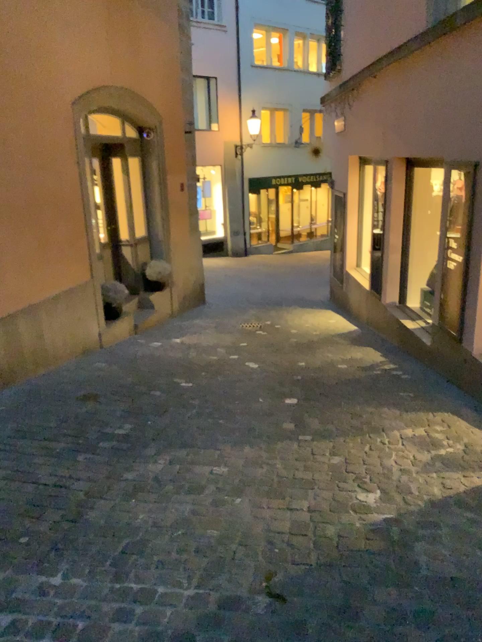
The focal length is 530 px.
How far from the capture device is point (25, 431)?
12.0ft

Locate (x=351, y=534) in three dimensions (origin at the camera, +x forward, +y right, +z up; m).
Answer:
(2.35, 0.49, -0.97)

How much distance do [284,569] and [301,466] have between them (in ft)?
3.20

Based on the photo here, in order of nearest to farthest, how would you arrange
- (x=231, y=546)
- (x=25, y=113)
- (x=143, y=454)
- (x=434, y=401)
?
(x=231, y=546) → (x=143, y=454) → (x=434, y=401) → (x=25, y=113)

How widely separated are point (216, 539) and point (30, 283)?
337 cm

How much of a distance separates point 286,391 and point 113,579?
2593 millimetres

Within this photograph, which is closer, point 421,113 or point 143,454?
point 143,454

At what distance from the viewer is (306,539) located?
2.32 meters

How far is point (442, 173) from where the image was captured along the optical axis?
14.9ft

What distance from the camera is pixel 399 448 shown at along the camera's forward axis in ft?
10.6

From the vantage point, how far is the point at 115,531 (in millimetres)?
2436

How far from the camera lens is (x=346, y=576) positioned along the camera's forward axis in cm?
206

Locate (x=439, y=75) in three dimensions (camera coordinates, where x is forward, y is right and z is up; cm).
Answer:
(448, 167, 200)

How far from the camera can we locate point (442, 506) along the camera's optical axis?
2557mm

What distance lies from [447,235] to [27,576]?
3.98m

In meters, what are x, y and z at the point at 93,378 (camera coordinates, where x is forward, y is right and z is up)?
(4.93, -1.35, -0.60)

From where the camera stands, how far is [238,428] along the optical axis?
3.69 m

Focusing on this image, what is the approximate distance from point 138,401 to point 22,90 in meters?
2.89

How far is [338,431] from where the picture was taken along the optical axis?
358 cm

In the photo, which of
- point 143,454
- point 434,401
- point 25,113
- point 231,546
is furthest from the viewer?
point 25,113

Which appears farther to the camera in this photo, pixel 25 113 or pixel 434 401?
pixel 25 113

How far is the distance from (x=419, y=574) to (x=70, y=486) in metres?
1.80
